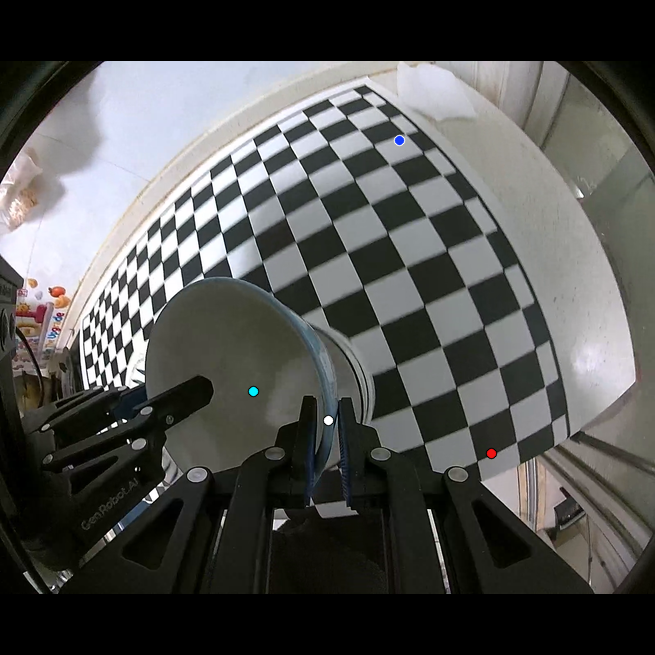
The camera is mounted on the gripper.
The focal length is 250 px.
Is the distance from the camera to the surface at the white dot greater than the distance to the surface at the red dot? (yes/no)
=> No.
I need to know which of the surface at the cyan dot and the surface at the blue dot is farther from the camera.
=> Of the surface at the cyan dot and the surface at the blue dot, the one with the larger depth is the surface at the blue dot.
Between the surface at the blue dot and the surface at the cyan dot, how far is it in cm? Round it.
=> The surface at the cyan dot and the surface at the blue dot sit about 29 cm from each other.
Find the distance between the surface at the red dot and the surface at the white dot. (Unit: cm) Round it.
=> The straight-line distance between the surface at the red dot and the surface at the white dot is 20 cm.
